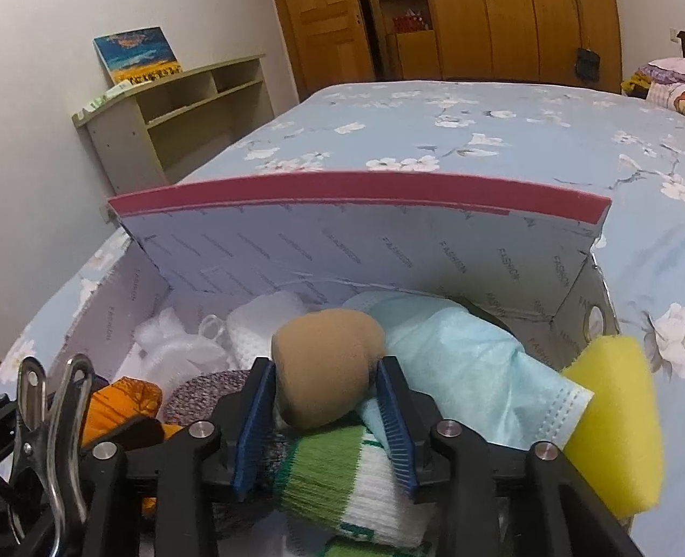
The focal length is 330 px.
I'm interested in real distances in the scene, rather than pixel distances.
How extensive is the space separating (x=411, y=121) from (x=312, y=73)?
2955 mm

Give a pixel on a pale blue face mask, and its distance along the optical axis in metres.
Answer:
[468, 372], 0.092 metres

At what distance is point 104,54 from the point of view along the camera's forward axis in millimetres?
985

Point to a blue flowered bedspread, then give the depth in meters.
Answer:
(490, 134), 0.442 meters

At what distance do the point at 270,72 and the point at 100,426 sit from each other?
123.17 inches

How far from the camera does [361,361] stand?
115 millimetres

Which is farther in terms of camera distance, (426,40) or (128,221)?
(426,40)

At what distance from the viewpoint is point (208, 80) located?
52.18 inches

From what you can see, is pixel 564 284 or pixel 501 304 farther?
pixel 501 304

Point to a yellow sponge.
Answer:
(617, 423)

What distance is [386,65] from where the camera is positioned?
2.625m

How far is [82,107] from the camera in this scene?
97.9 centimetres

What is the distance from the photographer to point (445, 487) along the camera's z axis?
62 millimetres

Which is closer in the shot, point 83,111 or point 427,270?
point 427,270

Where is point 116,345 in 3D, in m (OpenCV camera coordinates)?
(-0.159, 0.047, 0.192)

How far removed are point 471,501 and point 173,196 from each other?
189mm

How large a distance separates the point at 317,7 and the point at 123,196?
10.690 ft

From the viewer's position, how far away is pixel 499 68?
6.574ft

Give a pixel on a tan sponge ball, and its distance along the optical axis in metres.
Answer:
[325, 364], 0.112 metres

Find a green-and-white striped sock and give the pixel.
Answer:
(355, 480)

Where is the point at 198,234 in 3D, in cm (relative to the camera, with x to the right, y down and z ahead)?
(-8.6, -2.7, 18.4)

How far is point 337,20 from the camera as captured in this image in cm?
234.7
